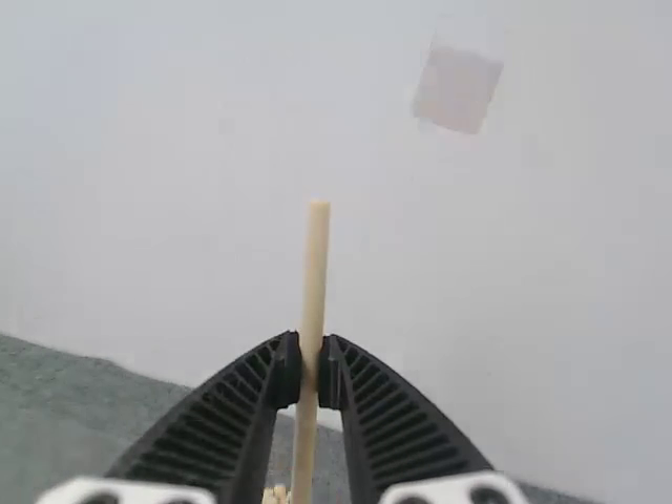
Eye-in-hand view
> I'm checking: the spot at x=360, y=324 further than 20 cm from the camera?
yep
